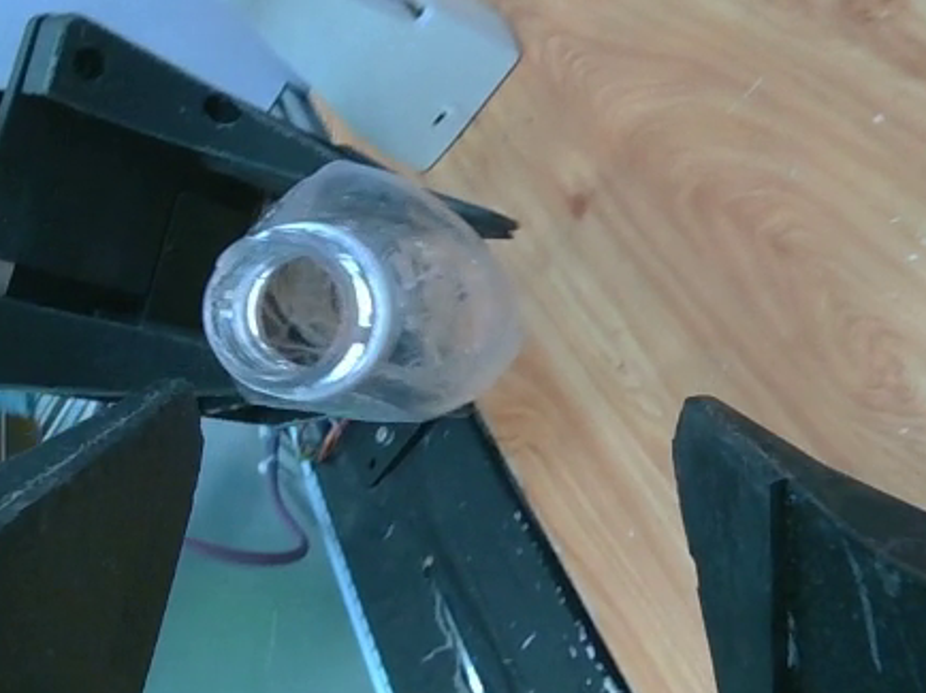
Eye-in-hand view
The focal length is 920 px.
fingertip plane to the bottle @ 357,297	0.018 meters
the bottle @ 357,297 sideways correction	left: 0.013 meters
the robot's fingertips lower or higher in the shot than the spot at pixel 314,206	lower
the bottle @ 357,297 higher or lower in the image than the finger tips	higher
